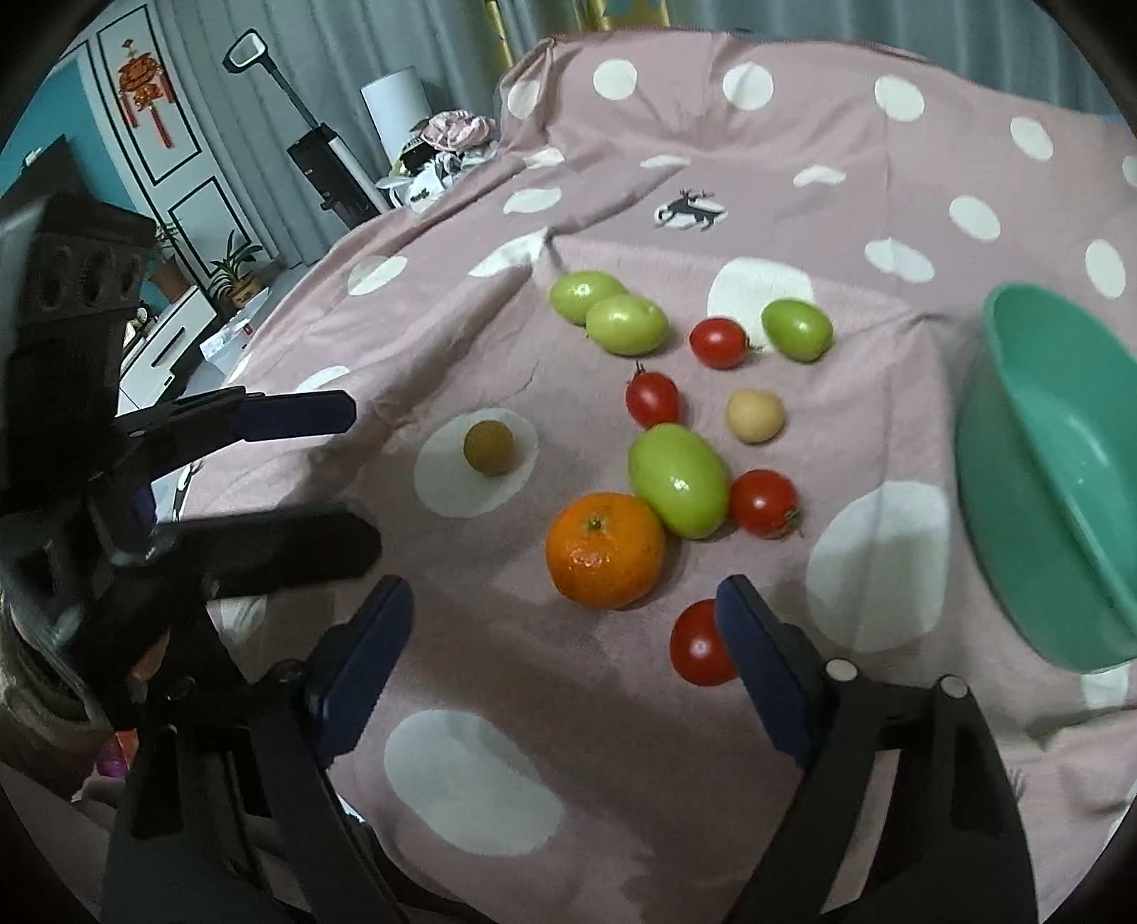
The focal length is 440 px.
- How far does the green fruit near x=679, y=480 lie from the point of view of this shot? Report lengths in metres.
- 0.159 m.
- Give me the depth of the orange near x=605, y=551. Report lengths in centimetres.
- Estimated at 14.2 cm.
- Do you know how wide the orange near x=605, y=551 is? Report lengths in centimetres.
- It's about 4.3 cm across.
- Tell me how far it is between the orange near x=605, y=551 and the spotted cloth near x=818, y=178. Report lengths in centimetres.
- I'd say 48.3 cm.
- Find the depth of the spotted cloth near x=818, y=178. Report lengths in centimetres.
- The spotted cloth near x=818, y=178 sits about 35.0 cm away.
